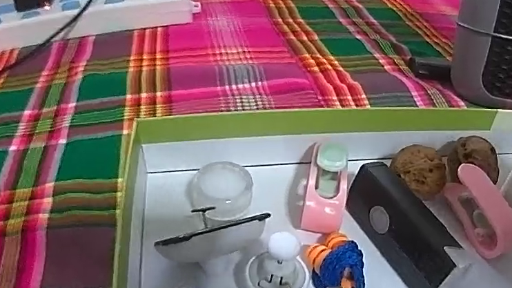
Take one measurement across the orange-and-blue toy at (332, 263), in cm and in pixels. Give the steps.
True size ≈ 2.4 cm
Endpoints: (307, 265), (364, 261)
Apparent size = √((364 - 307)² + (265 - 261)²) = 57 px
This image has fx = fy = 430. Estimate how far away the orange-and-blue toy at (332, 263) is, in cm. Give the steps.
Depth = focal length · true size / apparent size = 430 · 2.4 / 57 = 18.1 cm
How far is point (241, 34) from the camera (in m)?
0.346
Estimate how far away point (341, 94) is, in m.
0.277
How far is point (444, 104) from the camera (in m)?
0.278
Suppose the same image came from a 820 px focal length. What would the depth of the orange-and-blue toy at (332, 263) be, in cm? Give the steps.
Depth = focal length · true size / apparent size = 820 · 2.4 / 57 = 34.5 cm
